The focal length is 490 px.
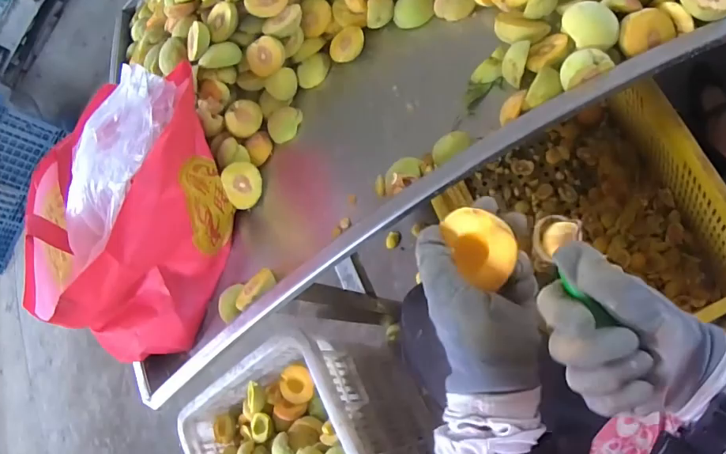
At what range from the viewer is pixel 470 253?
0.36 meters

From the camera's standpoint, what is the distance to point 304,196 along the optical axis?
2.166ft

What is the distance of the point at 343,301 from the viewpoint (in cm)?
81.8

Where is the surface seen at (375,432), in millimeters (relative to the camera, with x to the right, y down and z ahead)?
(9, 313, 709)

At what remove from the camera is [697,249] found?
0.65 m

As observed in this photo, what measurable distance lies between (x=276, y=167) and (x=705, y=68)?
0.78 m

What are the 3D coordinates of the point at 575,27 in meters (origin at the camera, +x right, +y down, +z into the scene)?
(0.191, -0.211, 0.430)

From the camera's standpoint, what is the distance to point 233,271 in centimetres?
67.6

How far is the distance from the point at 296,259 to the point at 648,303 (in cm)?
47.2

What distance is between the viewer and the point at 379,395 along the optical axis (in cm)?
78.2

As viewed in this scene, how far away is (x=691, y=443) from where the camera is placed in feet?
0.84

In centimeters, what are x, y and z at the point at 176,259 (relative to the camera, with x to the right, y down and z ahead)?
(-25.3, 2.9, 62.0)

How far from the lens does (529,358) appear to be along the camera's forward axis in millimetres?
329

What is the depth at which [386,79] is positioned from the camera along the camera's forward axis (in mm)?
625

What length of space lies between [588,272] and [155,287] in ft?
1.80
